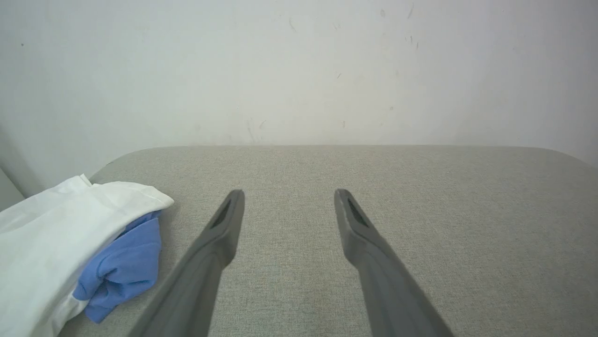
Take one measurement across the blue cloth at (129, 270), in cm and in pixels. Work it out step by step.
Actual span ≈ 5.3 cm
Endpoints: (107, 246), (147, 289)
Span in the image = √((147 - 107)² + (289 - 246)²) = 59 px
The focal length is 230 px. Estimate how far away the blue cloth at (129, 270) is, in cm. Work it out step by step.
Depth = focal length · actual span / span in the image = 230 · 5.3 / 59 = 20.7 cm
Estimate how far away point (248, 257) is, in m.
0.255
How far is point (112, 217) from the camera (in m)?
0.245
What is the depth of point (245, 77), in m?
0.575
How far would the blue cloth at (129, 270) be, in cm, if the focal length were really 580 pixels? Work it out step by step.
Depth = focal length · actual span / span in the image = 580 · 5.3 / 59 = 52.1 cm
